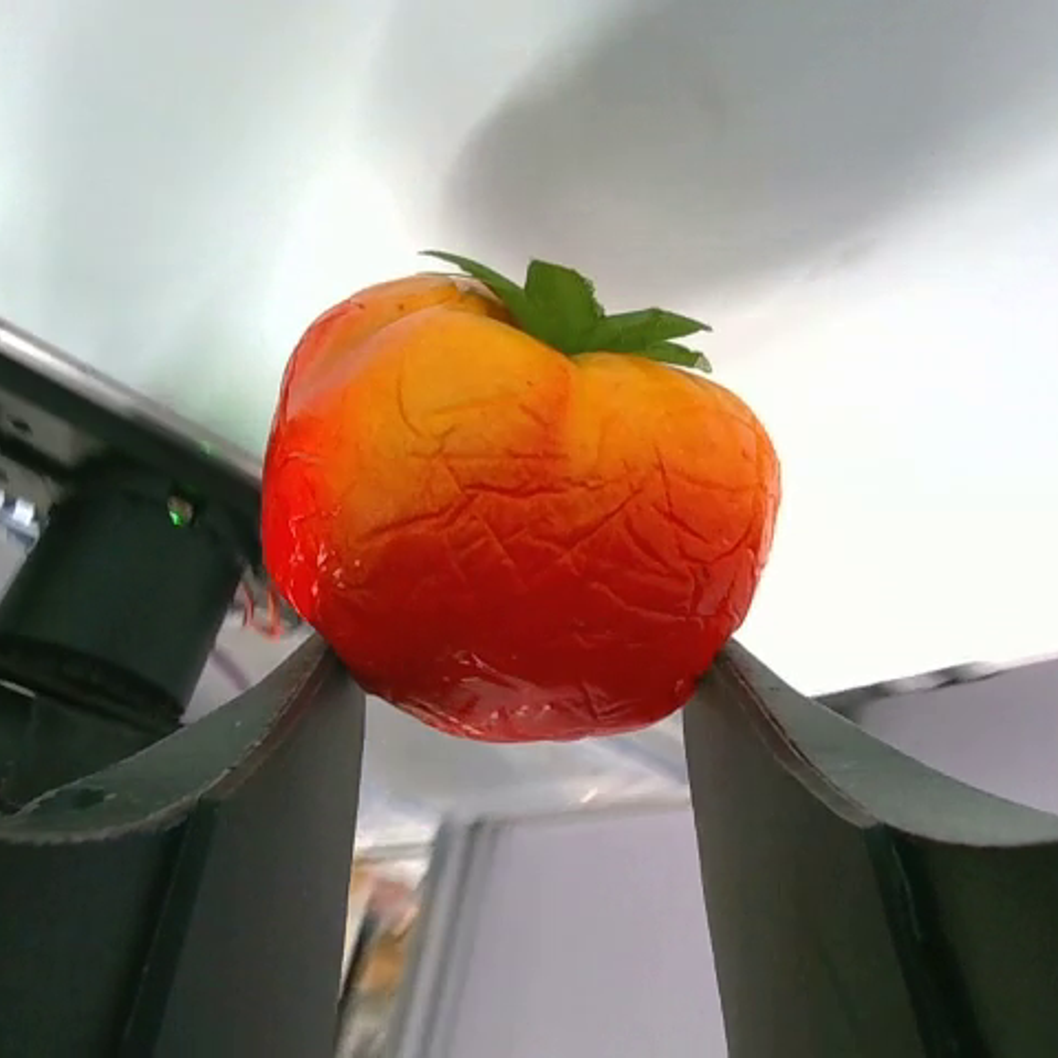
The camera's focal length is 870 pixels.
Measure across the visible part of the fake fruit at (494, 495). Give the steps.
Physical size ≈ 6.7 cm
Endpoints: (276, 408), (753, 599)
Size in pixels = sqrt((753 - 276)^2 + (599 - 408)^2) = 514 px
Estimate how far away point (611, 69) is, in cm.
14.7
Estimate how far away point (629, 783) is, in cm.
45.2
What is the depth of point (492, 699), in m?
0.115
